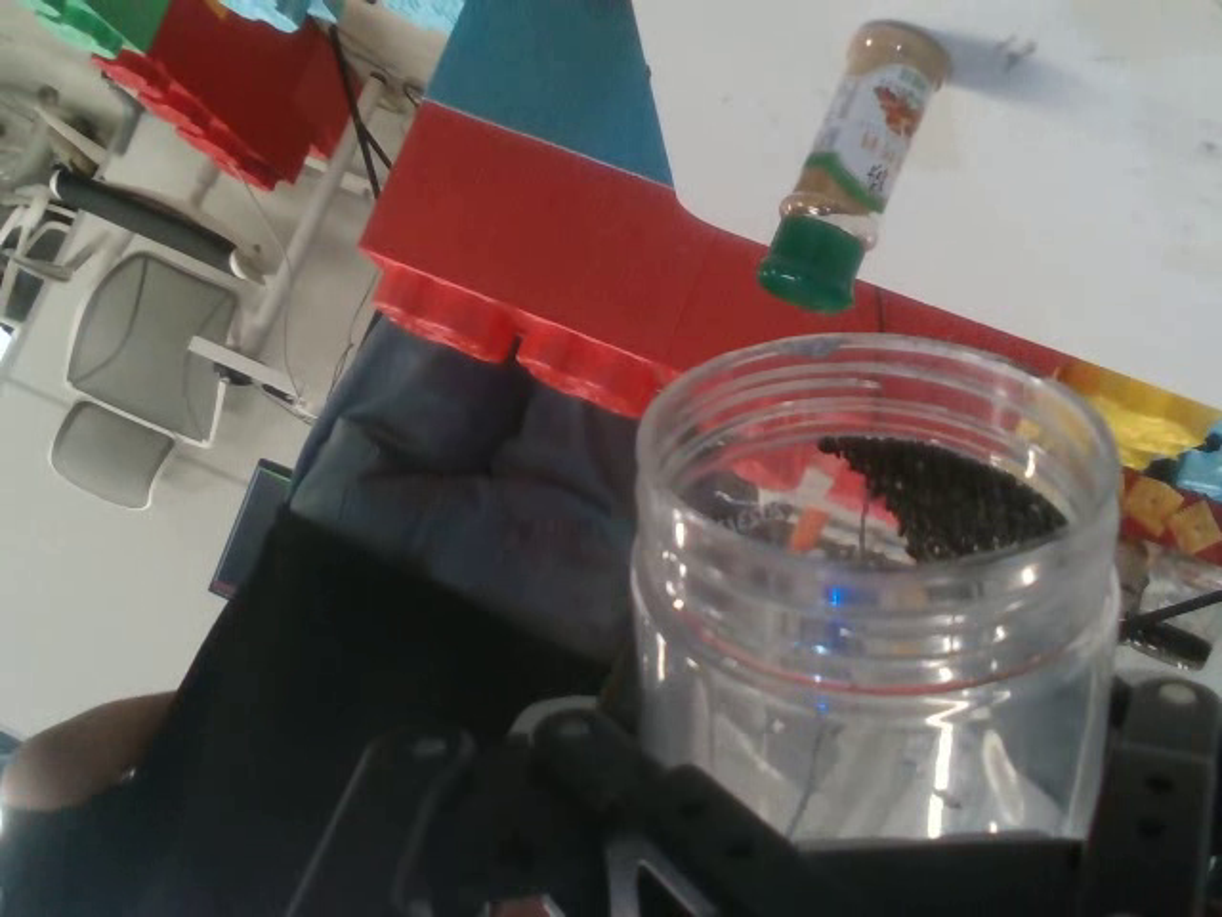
<question>If every pixel's x were replaced by width minus x, which side would the spice bottle seen at (898,65) land on, right or left?</question>
<answer>left</answer>
<question>Which of the green cap seen at (812,262) or the spice bottle seen at (898,65) has the larger y coordinate if y increases downward in the image?</question>
<answer>the green cap</answer>
